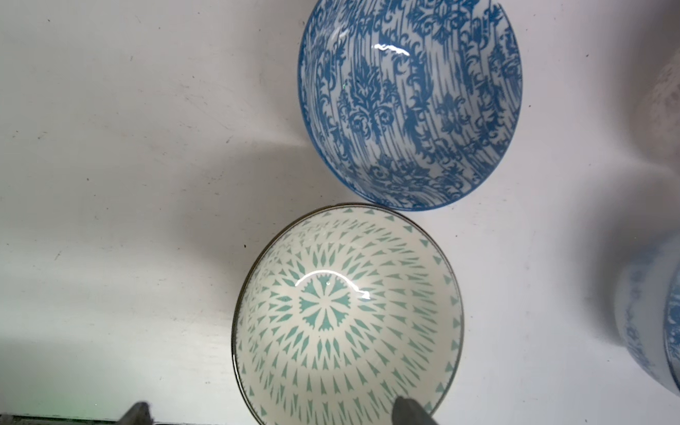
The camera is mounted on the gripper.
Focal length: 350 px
Say the depth of the blue-white floral bowl located at (x=411, y=76). Report lengths in inches. Leave out the unit.
8.9
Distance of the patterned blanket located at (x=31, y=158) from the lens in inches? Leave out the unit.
can't see any patterned blanket
